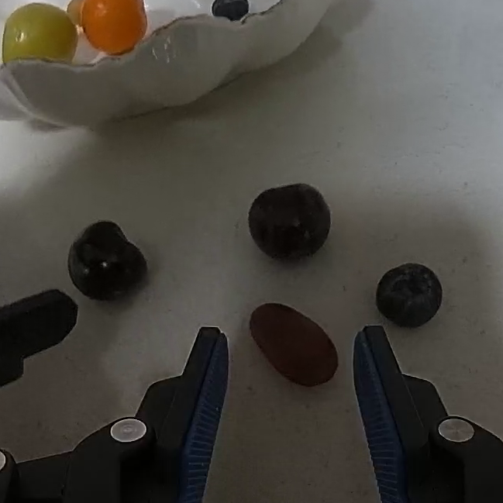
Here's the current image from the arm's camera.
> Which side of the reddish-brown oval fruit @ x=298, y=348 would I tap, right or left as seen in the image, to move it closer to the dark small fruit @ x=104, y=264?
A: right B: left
A: right
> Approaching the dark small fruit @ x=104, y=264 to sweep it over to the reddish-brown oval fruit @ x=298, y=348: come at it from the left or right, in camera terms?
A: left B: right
A: left
